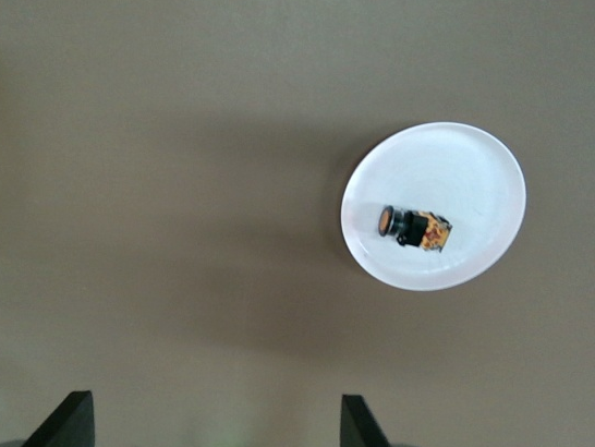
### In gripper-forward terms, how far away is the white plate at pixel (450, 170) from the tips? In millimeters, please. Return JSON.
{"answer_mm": 283}

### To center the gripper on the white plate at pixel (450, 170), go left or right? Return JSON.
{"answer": "right"}

